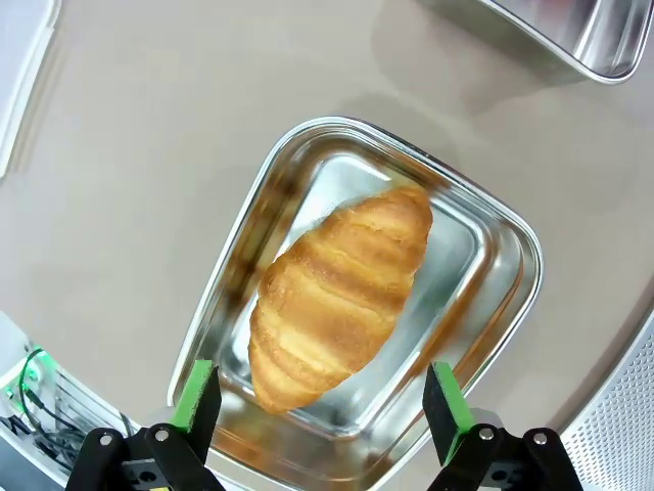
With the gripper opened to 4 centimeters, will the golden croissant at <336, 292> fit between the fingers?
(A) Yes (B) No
B

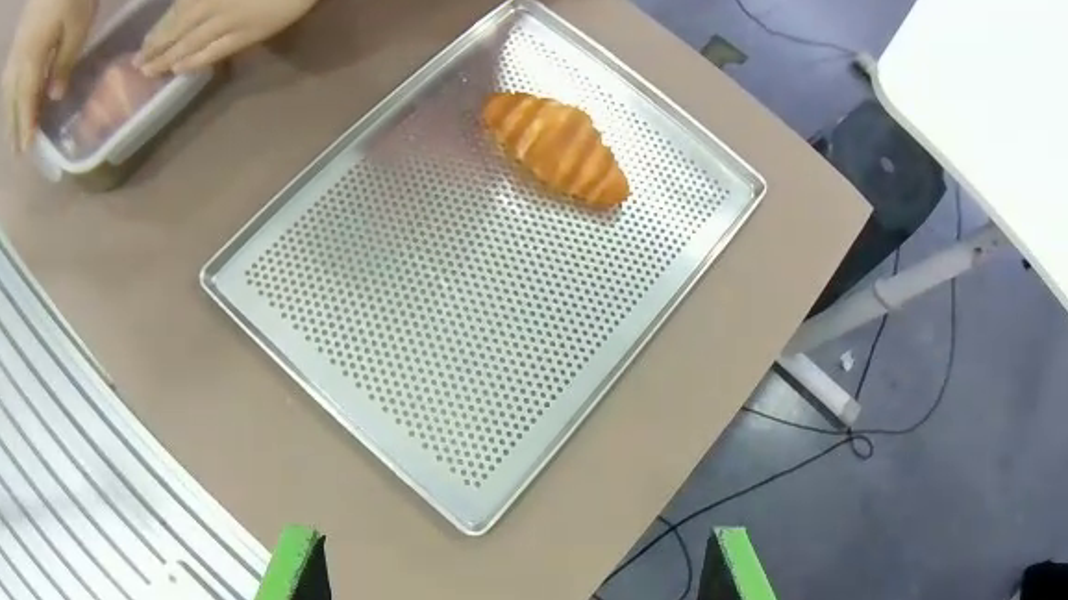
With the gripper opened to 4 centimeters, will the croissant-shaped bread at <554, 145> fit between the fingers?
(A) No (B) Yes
A

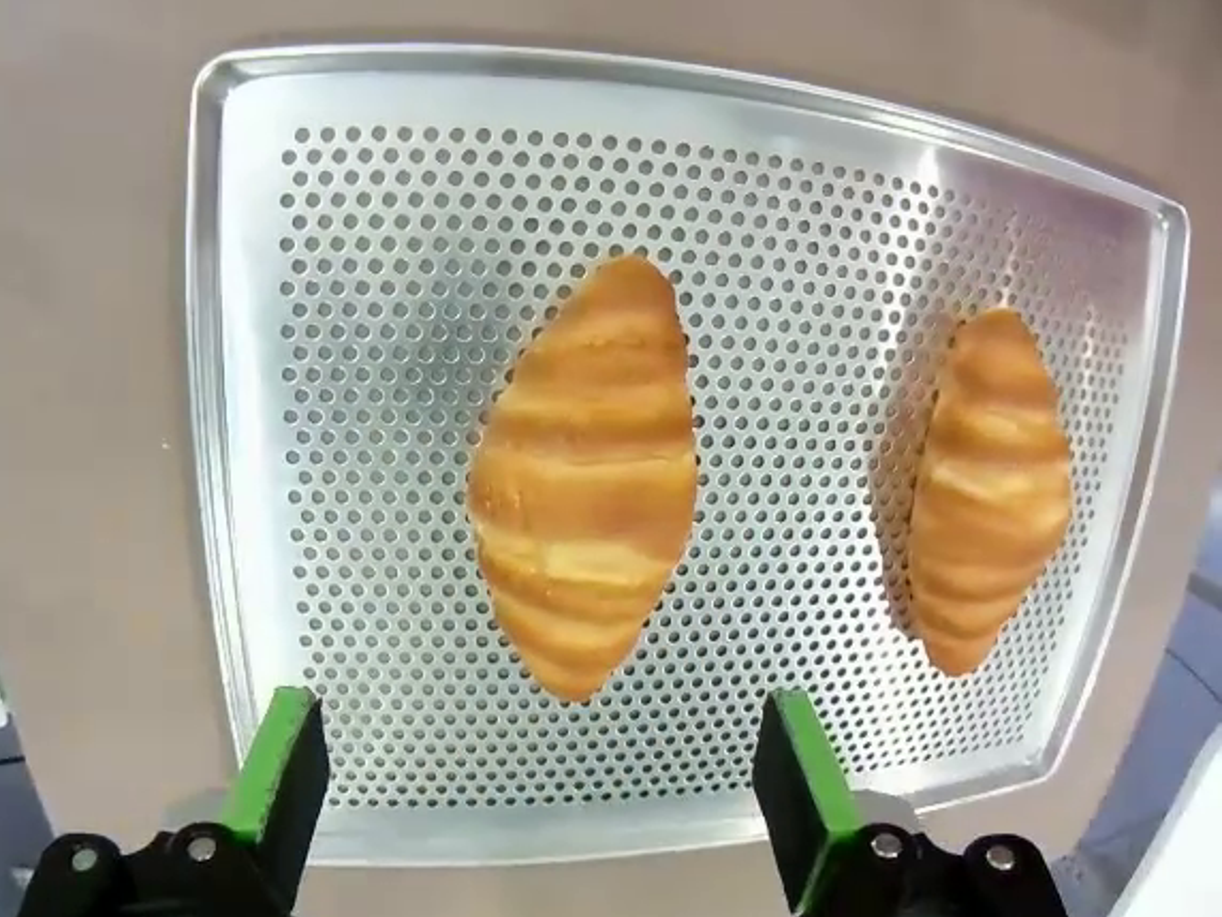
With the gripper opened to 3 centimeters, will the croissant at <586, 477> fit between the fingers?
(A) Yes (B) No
B

